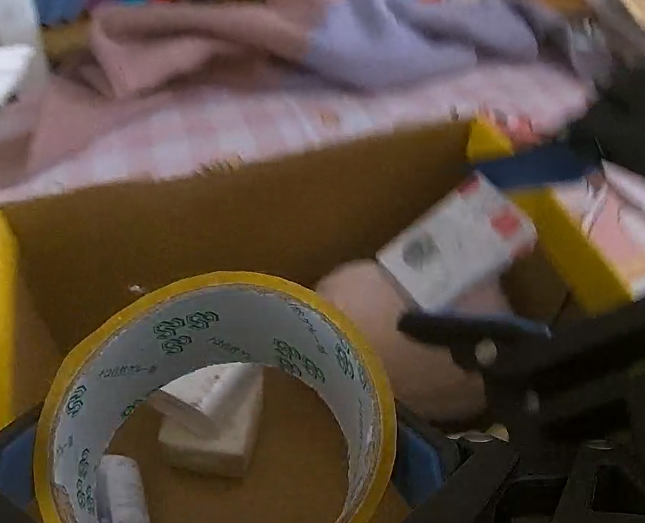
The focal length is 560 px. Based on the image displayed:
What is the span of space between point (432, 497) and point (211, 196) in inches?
7.42

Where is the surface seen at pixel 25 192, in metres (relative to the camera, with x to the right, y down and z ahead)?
(-0.229, -0.056, 0.393)

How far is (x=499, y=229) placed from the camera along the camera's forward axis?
7.69 inches

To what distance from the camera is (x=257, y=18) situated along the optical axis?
1.494 ft

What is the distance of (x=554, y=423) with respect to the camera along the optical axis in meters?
0.12

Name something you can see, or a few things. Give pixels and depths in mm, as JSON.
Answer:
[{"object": "open cardboard box", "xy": [220, 220], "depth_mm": 254}, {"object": "yellow tape roll", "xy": [220, 326], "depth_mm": 138}, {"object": "white block", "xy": [212, 424], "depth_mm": 226}]

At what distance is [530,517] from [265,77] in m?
0.46

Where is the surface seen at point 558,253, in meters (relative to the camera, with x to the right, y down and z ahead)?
(0.102, -0.004, 0.227)

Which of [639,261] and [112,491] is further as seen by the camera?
[639,261]

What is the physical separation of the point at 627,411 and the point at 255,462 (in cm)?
18.9

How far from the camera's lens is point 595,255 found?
0.21 m

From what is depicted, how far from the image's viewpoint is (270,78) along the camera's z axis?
49.2 cm

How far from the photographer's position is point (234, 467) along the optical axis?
0.785ft

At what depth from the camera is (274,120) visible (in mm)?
468

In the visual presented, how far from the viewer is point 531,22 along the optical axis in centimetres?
56.0

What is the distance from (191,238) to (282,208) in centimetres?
4.5

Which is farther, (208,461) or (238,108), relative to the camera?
(238,108)

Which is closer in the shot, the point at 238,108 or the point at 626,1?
the point at 238,108
